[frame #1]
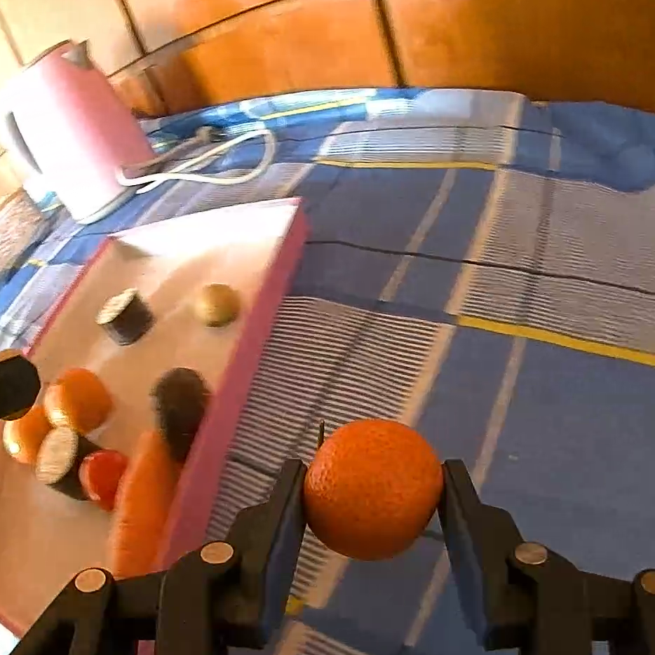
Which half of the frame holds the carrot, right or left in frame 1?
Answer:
left
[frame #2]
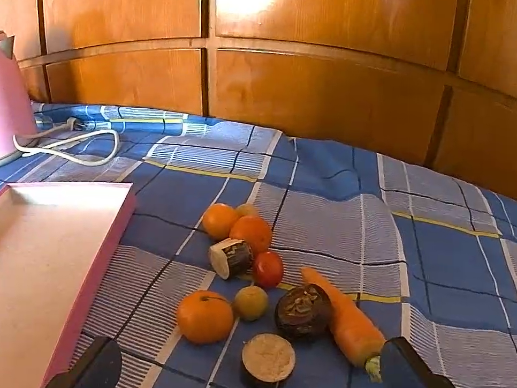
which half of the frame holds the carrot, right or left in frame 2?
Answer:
right
